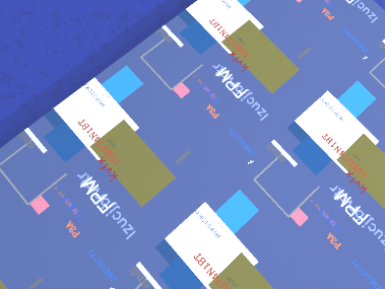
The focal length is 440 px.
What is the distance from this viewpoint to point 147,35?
0.210 m

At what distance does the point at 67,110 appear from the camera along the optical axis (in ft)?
0.612

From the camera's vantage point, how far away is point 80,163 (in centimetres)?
18.2

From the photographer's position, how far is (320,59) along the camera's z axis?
0.190 m

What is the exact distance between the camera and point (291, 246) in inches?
6.79

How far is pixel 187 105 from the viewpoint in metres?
0.186
